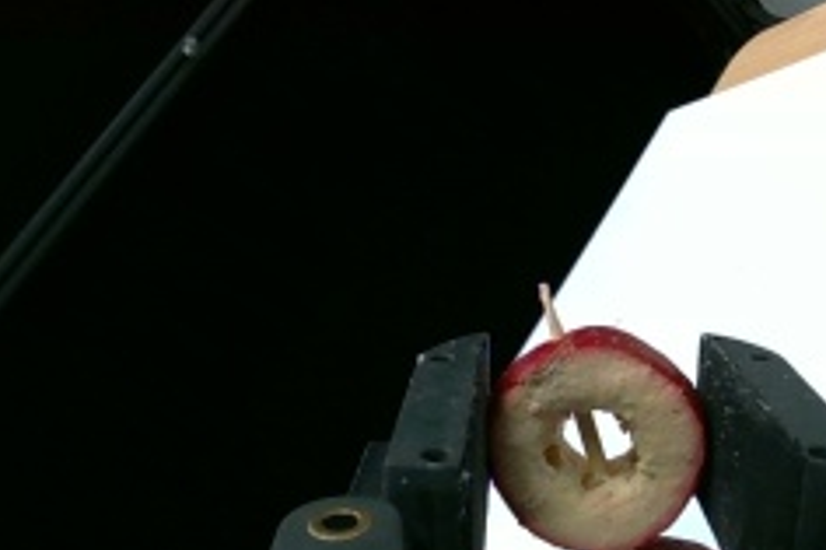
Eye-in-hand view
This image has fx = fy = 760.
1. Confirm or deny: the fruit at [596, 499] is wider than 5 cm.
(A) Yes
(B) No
(B) No
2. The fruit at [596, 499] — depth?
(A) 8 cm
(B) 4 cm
(A) 8 cm
